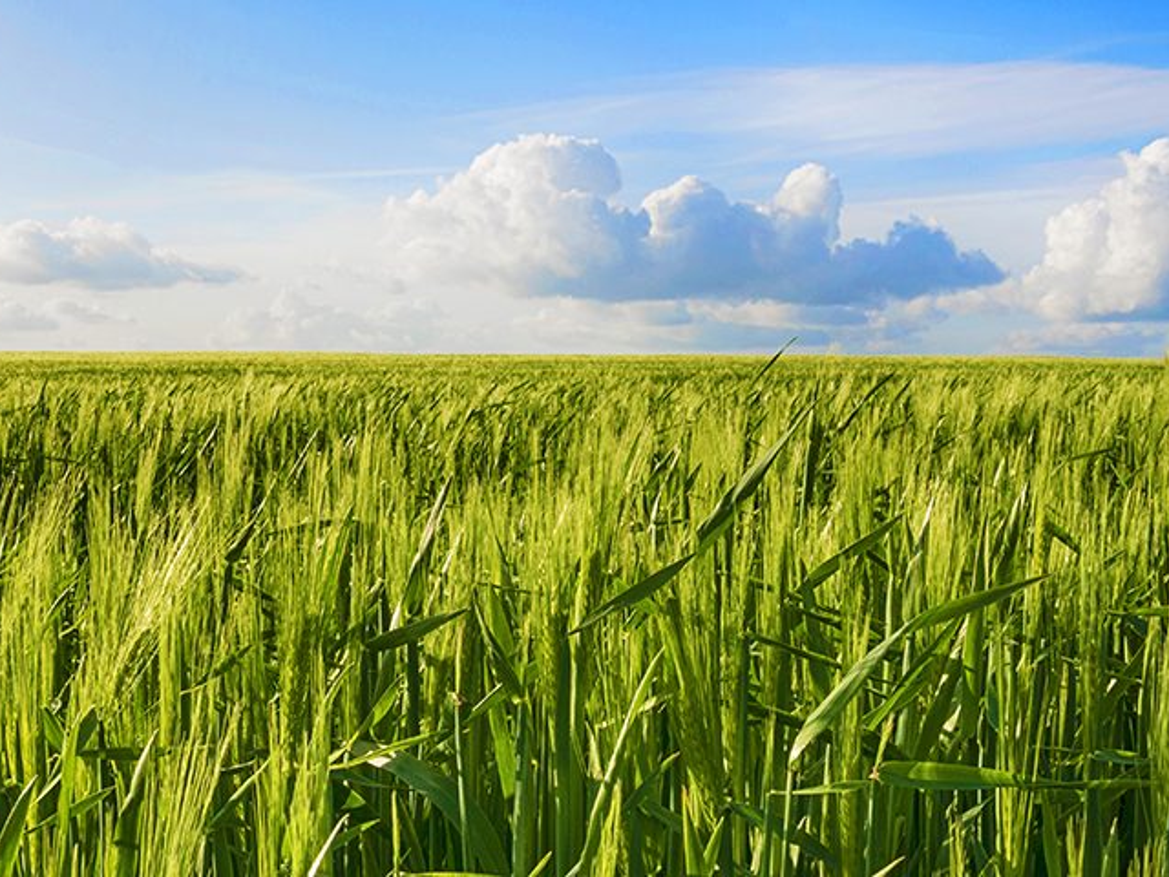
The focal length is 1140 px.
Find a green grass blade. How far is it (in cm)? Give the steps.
Location: (947, 777)
Opposite edges: (874, 771), (1036, 784)
Apparent size = √((1036 - 874)² + (784 - 771)²) = 163 px
Real size ≈ 11.0 cm
Depth = focal length · real size / apparent size = 1140 · 11.0 / 163 = 76.9 cm
